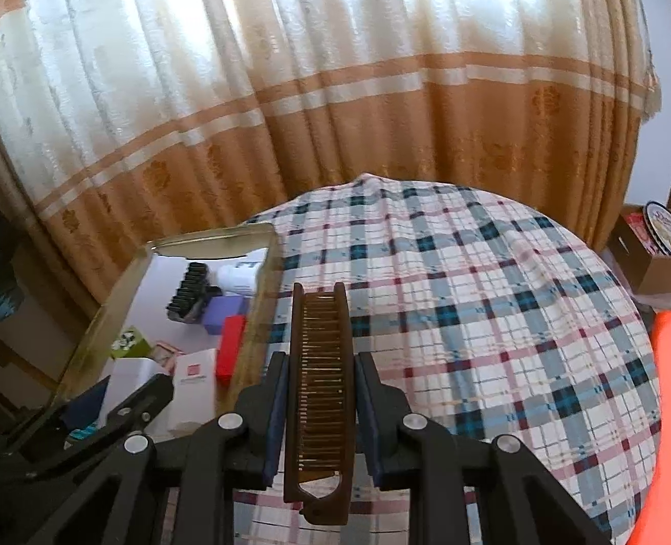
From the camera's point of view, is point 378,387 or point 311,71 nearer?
point 378,387

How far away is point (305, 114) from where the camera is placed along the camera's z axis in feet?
1.820

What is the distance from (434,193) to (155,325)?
0.397m

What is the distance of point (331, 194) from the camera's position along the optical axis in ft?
1.543

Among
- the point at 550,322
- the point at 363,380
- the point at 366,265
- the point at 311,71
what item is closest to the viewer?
the point at 363,380

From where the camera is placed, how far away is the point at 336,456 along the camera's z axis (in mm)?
92

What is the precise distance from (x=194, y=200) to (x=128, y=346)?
588 mm

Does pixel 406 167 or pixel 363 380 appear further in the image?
pixel 406 167

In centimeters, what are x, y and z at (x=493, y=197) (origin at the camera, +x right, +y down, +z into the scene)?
(21.6, -10.3, 38.3)

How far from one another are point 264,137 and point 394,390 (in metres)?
0.601

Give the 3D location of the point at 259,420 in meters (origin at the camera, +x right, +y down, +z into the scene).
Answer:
(-0.021, 0.041, 0.078)

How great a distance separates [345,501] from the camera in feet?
0.284

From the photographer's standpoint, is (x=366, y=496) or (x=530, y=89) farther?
(x=530, y=89)

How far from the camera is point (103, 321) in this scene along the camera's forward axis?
28.2cm

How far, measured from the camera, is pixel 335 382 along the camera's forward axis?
107mm

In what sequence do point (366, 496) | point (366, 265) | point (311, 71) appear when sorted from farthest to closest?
point (311, 71) → point (366, 265) → point (366, 496)

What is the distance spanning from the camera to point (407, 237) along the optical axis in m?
0.364

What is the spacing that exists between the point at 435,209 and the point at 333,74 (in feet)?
1.058

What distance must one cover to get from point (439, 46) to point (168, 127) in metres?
0.630

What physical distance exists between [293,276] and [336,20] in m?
0.459

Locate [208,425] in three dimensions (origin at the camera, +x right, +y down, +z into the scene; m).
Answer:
(-0.033, 0.041, 0.071)

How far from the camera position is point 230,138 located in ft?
2.023

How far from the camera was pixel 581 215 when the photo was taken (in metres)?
0.614
